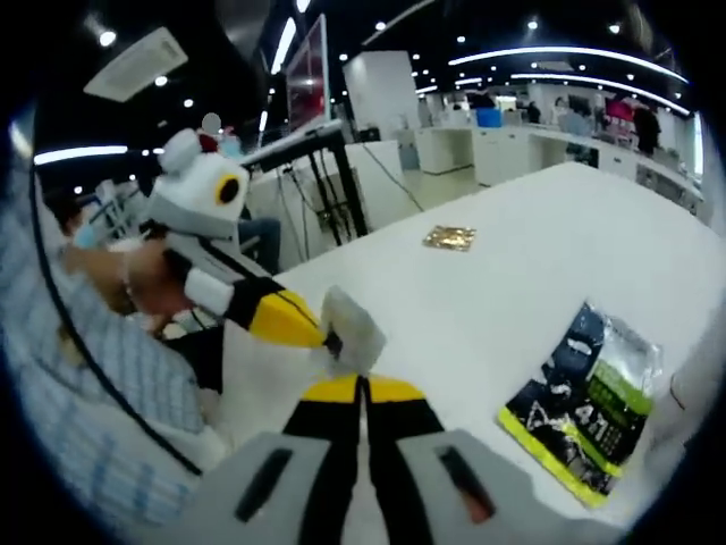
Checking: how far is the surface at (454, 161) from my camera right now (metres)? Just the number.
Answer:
3.195
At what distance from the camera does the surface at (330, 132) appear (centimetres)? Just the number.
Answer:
37.6
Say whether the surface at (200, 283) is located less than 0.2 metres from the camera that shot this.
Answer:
Yes.
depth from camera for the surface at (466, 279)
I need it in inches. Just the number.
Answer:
9.4
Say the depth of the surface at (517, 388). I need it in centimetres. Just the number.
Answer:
12.8
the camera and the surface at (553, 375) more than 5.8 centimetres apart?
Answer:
Yes.
